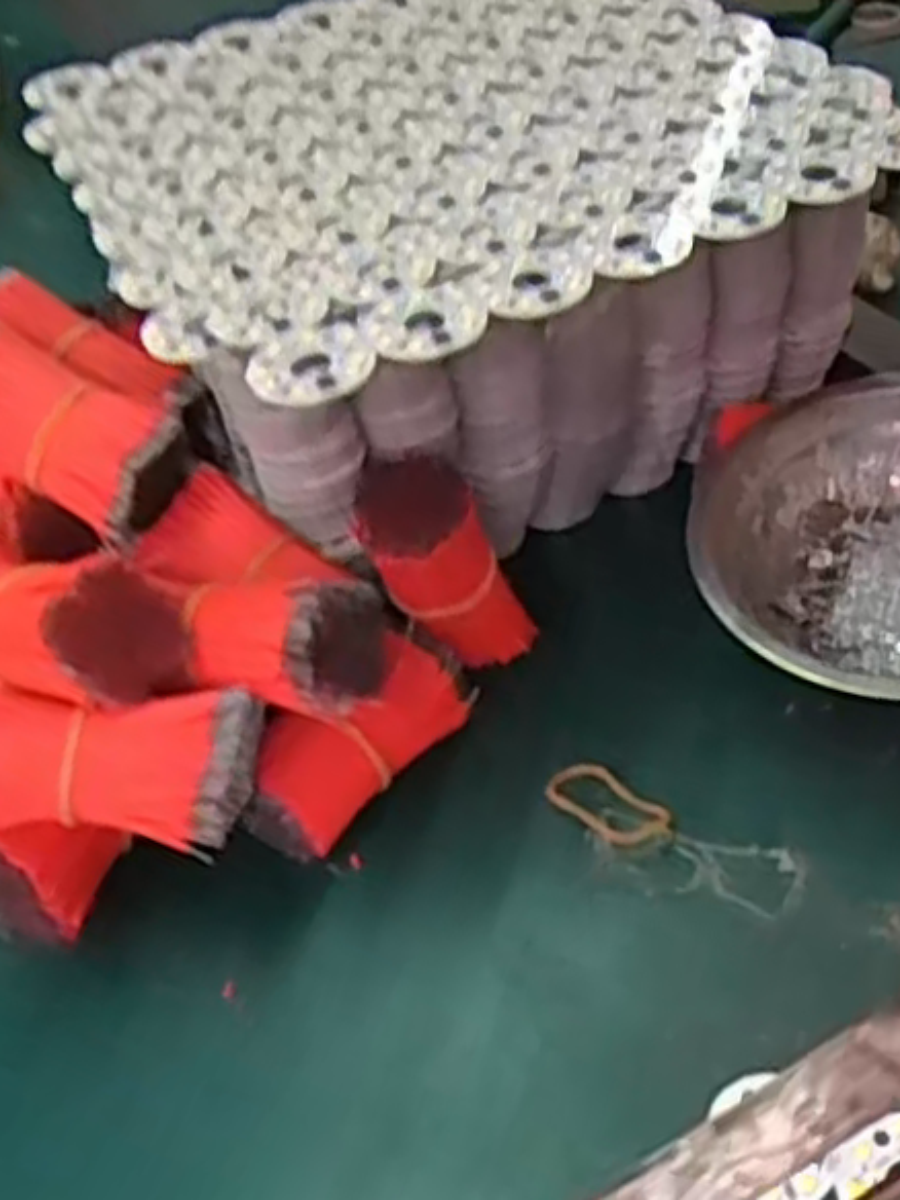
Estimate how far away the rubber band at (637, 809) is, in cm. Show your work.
Opposite edges: (557, 773), (661, 843)
Physical size ≈ 3.5 cm
Apparent size = √((661 − 557)² + (843 − 773)²) = 125 px
Focal length ≈ 1310 px
Depth = focal length × physical size / apparent size = 1310 × 3.5 / 125 = 36.7 cm
